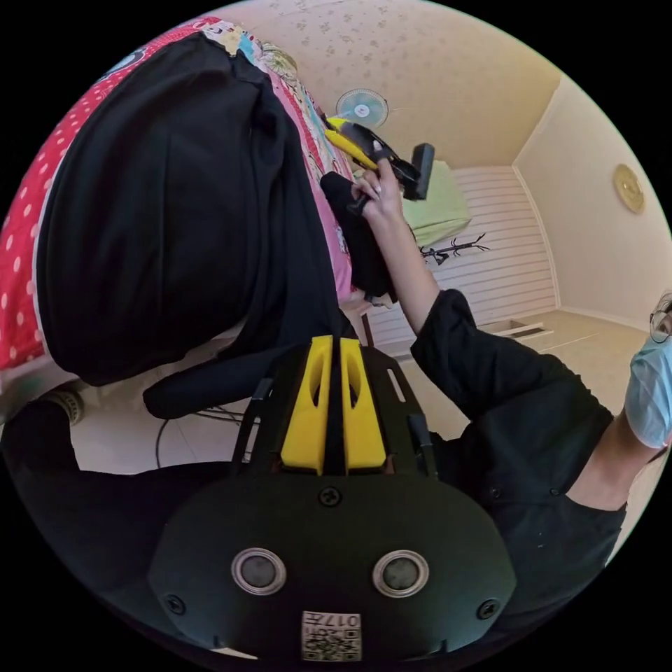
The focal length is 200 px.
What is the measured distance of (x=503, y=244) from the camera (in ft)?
5.802

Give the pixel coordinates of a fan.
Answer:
(361, 107)

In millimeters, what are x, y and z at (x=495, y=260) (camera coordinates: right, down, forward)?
(1940, -1039, 1859)

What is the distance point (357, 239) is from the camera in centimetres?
50.4

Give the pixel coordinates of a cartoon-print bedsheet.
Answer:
(21,231)

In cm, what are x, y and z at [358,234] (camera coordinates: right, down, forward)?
(5.4, -30.5, 49.9)

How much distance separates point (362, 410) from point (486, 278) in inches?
107.90

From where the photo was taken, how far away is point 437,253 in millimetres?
1992

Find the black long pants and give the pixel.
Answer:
(175,210)

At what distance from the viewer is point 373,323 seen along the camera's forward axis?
9.013ft

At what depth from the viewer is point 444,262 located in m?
2.068

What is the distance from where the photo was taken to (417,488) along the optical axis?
0.154 feet

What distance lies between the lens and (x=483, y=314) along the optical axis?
208.7 cm

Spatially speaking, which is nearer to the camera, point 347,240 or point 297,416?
point 297,416

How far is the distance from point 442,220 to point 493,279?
0.978m

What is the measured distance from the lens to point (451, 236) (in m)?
1.914

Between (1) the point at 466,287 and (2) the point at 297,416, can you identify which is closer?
(2) the point at 297,416

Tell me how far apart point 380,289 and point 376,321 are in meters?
2.170

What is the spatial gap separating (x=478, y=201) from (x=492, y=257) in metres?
0.764

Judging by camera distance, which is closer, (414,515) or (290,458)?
(414,515)
